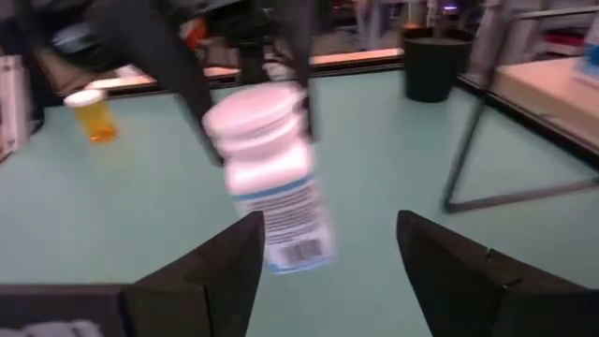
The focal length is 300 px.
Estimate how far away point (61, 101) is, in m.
0.53
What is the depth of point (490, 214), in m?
0.30
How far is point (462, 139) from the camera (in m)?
0.41
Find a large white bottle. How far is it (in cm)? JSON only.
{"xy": [255, 122], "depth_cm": 11.2}
